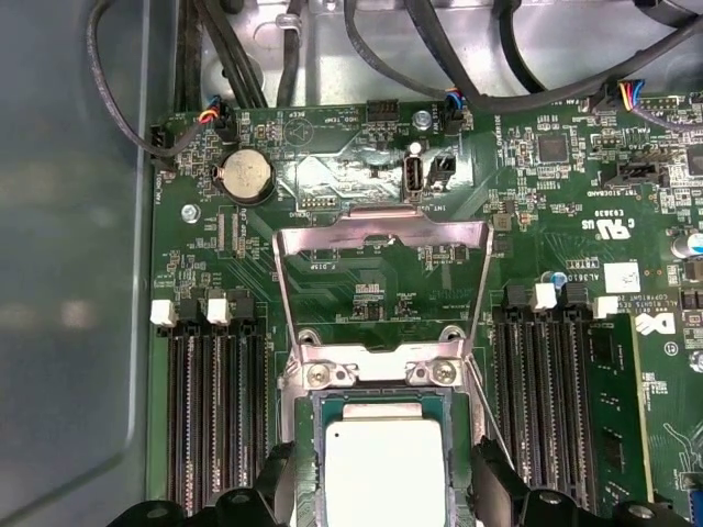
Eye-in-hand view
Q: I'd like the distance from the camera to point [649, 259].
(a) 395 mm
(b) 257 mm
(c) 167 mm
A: c
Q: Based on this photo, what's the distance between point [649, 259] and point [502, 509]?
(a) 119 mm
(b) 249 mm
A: a
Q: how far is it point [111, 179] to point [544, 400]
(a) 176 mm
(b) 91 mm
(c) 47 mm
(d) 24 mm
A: a
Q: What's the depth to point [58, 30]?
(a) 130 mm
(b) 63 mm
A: a
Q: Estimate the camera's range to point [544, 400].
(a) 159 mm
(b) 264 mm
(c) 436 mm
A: a
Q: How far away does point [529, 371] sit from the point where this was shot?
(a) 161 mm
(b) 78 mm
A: a
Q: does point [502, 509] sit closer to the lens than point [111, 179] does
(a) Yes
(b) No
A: a
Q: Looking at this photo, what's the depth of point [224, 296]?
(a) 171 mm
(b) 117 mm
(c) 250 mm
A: a
